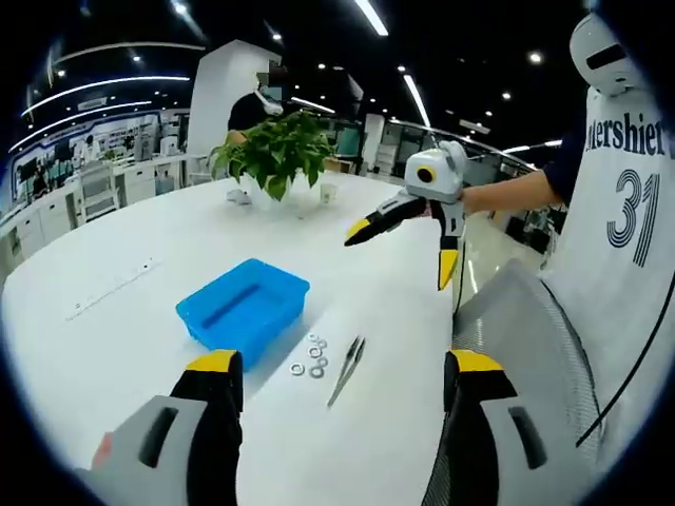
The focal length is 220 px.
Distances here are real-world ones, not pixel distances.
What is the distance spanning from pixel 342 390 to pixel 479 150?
653.3cm

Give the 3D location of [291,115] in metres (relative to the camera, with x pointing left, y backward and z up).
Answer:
(0.155, -0.583, 0.431)

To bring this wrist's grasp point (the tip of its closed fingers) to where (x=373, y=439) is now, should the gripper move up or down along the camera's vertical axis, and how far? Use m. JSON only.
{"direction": "down", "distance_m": 0.140}

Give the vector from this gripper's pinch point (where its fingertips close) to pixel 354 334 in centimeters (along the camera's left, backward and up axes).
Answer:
(-1.6, -20.1, -6.2)

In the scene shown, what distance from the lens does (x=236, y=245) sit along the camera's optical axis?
0.492m

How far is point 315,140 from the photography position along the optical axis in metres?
0.611

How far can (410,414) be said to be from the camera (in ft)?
0.672

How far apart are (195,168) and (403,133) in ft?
17.301

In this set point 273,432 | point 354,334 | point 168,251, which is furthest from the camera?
point 168,251

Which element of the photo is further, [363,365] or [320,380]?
[363,365]

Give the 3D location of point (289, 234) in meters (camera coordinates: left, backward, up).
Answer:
(0.139, -0.582, 0.052)

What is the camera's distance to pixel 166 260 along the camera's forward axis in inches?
14.83

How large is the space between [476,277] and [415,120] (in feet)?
16.263

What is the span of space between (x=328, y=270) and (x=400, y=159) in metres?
6.177

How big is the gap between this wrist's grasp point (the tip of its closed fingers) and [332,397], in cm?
15.1

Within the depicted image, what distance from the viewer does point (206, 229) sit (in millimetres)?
537

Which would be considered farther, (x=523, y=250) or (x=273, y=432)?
(x=523, y=250)

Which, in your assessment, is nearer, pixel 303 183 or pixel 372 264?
pixel 372 264

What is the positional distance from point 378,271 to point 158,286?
0.460 m

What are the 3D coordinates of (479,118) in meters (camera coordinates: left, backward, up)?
(-3.230, -3.761, 3.179)

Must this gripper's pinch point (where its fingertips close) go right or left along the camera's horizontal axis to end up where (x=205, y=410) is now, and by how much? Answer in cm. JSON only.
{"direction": "left", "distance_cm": 5.1}

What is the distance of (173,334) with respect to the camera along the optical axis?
23.7 centimetres

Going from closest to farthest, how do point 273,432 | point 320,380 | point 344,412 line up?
point 273,432
point 344,412
point 320,380

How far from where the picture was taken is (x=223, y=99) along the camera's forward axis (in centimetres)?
243.7

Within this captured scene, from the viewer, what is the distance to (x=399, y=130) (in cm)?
541.9

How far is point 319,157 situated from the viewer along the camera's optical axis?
60.7cm

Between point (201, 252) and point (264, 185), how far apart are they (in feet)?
0.894
